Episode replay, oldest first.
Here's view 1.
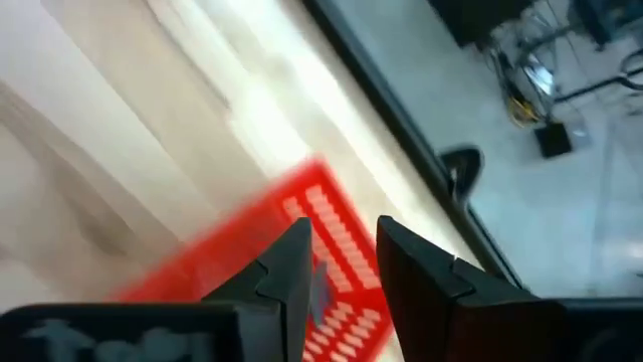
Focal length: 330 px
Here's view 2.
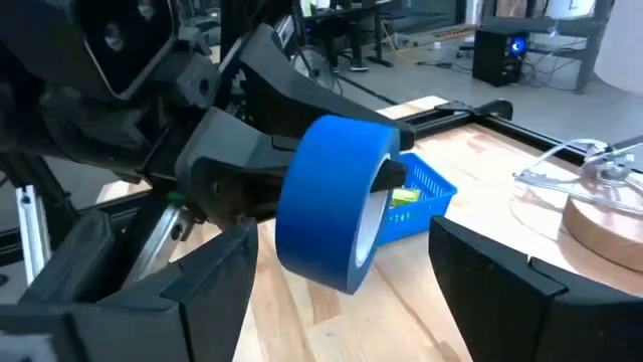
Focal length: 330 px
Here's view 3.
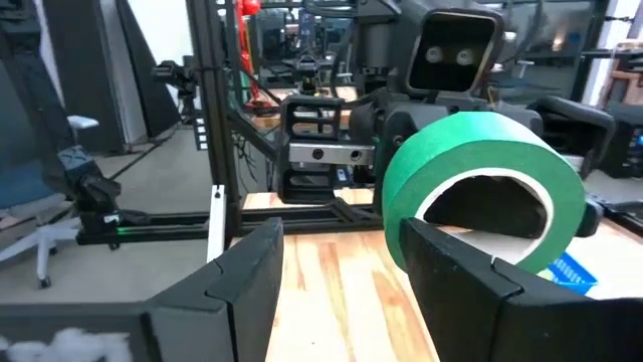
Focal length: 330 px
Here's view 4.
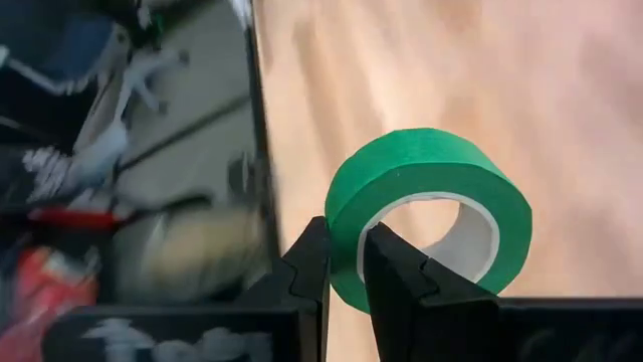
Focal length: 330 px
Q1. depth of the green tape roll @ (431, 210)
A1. 29.1 centimetres

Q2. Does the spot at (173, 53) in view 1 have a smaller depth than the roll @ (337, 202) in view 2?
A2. no

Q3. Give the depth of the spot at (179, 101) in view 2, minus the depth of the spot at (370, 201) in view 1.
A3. -16.3 centimetres

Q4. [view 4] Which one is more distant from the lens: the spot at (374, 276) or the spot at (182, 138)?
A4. the spot at (182, 138)

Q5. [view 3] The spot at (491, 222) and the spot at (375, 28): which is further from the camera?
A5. the spot at (375, 28)

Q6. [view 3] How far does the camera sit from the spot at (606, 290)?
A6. 46.3 centimetres

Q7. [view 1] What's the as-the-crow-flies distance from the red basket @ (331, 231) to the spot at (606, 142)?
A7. 425.6 centimetres

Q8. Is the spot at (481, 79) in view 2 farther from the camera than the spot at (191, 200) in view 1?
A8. yes

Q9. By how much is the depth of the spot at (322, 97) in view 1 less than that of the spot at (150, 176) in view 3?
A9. 251.4 centimetres

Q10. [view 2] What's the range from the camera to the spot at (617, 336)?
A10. 4.9 centimetres

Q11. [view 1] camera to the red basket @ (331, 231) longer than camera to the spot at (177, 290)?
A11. yes

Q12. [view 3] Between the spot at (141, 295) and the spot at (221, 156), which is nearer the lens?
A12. the spot at (221, 156)

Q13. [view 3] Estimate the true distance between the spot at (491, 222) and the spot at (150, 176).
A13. 308.4 centimetres

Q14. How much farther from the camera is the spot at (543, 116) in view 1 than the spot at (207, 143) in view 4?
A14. 65.6 centimetres

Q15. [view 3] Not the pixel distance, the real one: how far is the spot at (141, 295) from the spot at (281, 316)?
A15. 148.6 centimetres

